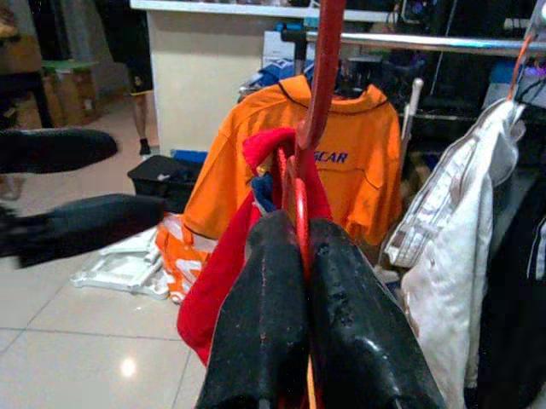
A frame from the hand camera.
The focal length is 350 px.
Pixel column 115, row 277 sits 50.7 in from the camera.
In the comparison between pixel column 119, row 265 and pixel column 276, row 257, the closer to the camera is pixel column 276, row 257.
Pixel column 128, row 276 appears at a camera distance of 50.8 in.
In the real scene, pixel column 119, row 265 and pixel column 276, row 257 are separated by 57.0 in, point to point.
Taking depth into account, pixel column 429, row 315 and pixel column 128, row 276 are 43.3 in apart.
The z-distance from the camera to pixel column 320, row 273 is 2.7 in.
